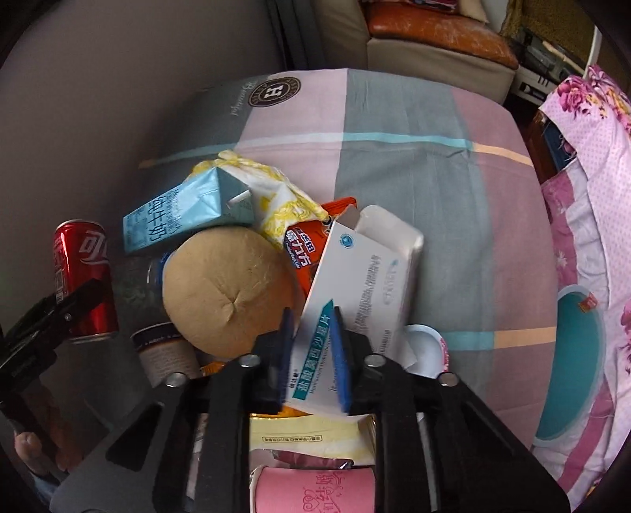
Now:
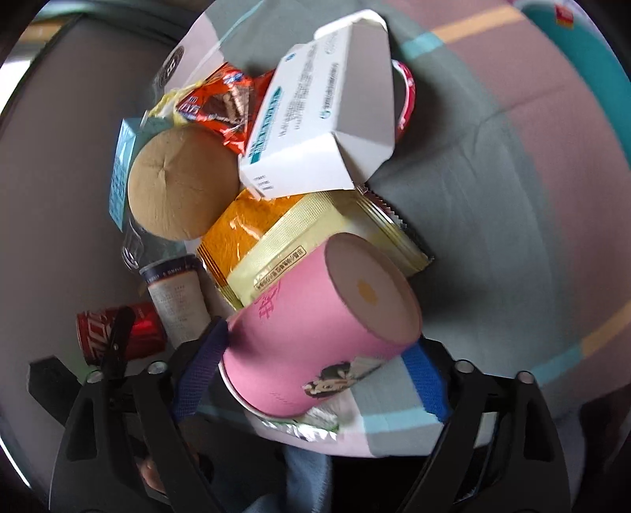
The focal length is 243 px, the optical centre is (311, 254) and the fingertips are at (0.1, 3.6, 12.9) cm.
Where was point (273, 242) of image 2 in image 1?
[301, 425]
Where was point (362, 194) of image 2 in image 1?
[372, 417]
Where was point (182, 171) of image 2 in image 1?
[248, 319]
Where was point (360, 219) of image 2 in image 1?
[364, 435]
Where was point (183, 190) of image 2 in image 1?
[239, 334]
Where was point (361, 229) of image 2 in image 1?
[361, 440]
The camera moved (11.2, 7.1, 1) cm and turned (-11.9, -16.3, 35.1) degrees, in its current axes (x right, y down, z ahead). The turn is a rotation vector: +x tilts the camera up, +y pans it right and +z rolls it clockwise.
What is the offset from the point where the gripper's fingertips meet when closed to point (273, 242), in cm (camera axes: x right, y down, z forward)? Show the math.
Match in image 1: (301, 425)
Lens distortion: too large to triangulate
Depth by eye ≈ 13.3 cm
Right of the camera = (x - centre x) · depth / focal length = (273 - 311) · 13.3 / 243 = -2.1 cm
Down from the camera = (y - centre y) · depth / focal length = (242 - 254) · 13.3 / 243 = -0.7 cm
From the fingertips = (right, down, depth) - fingertips = (-2.1, -0.7, 13.3) - (0.1, 3.6, 12.9) = (-2.2, -4.3, 0.4) cm
Would closing now pinch that exact spot? no
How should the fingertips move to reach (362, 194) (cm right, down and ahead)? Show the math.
Match in image 1: (372, 417)
Lens distortion: too large to triangulate
Depth by eye ≈ 12.1 cm
Right of the camera = (x - centre x) · depth / focal length = (362 - 311) · 12.1 / 243 = 2.5 cm
Down from the camera = (y - centre y) · depth / focal length = (194 - 254) · 12.1 / 243 = -3.0 cm
From the fingertips = (right, down, depth) - fingertips = (2.5, -3.0, 12.1) - (0.1, 3.6, 12.9) = (2.4, -6.6, -0.8) cm
Would closing now pinch that exact spot? no
